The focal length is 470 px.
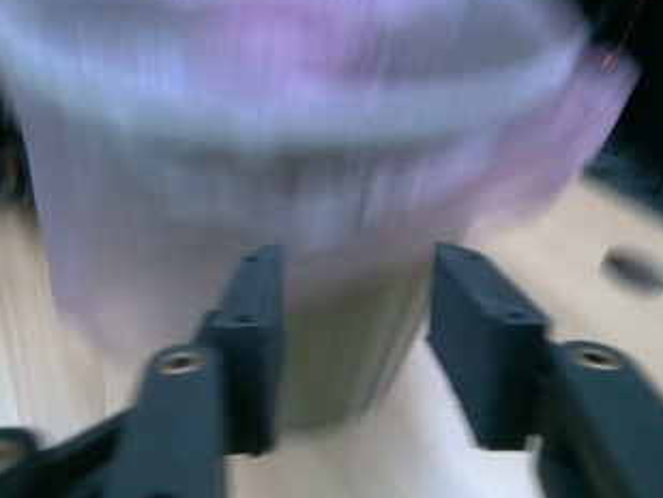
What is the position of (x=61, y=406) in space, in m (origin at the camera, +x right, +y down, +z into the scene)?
(-0.154, 0.090, 0.260)

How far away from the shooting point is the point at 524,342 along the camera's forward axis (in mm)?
71

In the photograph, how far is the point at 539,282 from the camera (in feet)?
1.209

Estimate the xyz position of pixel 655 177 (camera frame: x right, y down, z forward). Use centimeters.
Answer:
(119.5, -26.6, 174.8)

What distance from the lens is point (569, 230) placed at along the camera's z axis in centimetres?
42.3

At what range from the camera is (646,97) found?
1646 millimetres

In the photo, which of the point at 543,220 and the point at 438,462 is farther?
the point at 543,220

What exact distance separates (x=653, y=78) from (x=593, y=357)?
1.964 m

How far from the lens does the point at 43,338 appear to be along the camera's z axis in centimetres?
29.5

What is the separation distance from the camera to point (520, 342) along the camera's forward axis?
71mm

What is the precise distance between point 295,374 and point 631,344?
0.825ft

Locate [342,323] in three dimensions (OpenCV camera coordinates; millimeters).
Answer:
(4, 31, 196)

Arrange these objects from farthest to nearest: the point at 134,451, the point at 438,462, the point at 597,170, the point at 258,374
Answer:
1. the point at 597,170
2. the point at 438,462
3. the point at 258,374
4. the point at 134,451

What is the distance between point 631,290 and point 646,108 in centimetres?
163.3

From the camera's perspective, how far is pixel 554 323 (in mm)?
338

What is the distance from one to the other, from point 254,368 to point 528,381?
0.043m

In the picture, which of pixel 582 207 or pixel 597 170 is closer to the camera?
pixel 582 207

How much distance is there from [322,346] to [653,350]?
0.841 ft

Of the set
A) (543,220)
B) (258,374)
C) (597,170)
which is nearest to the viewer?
(258,374)

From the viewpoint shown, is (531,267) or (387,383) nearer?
(387,383)

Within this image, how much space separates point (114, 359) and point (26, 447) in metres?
0.254

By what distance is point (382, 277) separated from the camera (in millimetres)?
181

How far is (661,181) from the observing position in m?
1.720
